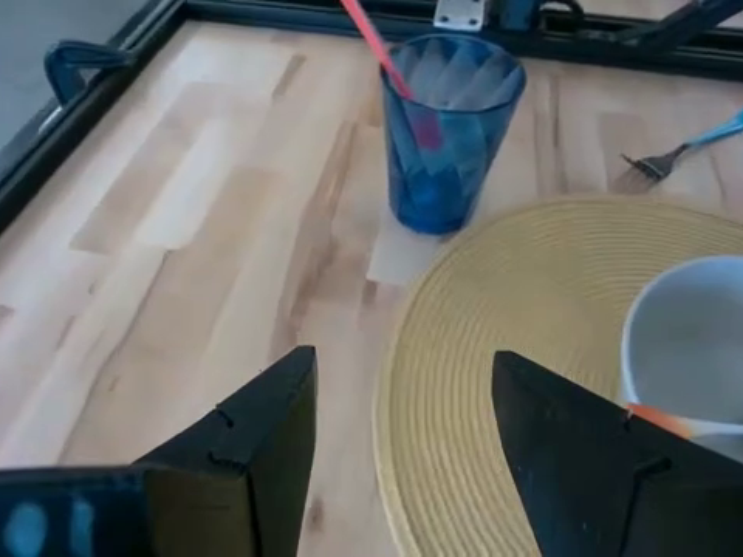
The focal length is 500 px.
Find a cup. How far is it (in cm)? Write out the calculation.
Location: (465, 76)
Edge pixels: (396, 215), (470, 37)
Size in the image = sqrt((470 - 396)^2 + (215 - 37)^2) = 193 px
Actual size: about 12.9 cm
Depth = focal length * actual size / size in the image = 500 * 12.9 / 193 = 33.4 cm
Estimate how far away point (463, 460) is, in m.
0.274
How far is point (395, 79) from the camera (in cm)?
31.2
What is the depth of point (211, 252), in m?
0.362
